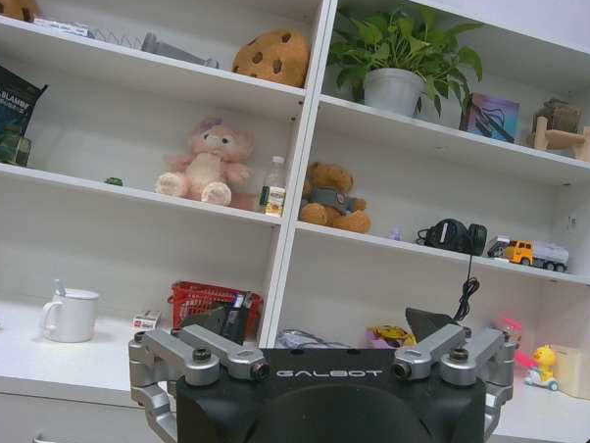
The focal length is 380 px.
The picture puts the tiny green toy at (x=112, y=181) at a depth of 97.4 centimeters.
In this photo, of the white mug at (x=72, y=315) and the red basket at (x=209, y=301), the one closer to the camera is the white mug.
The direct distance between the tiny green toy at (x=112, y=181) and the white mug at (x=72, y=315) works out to 35.6 centimeters.
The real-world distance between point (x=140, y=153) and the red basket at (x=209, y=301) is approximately 51.0 centimeters.
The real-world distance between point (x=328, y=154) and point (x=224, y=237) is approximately 43.0 centimeters.
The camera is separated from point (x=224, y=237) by 119.4 centimeters.
